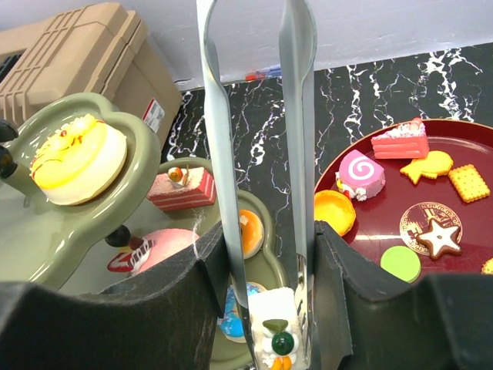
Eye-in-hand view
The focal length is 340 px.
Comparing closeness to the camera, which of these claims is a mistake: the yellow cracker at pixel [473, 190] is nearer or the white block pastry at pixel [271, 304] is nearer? The yellow cracker is nearer
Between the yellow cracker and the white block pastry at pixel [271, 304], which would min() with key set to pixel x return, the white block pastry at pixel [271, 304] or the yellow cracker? The white block pastry
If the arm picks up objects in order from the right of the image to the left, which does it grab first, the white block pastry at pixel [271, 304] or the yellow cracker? The yellow cracker
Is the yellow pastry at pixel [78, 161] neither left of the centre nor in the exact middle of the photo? No
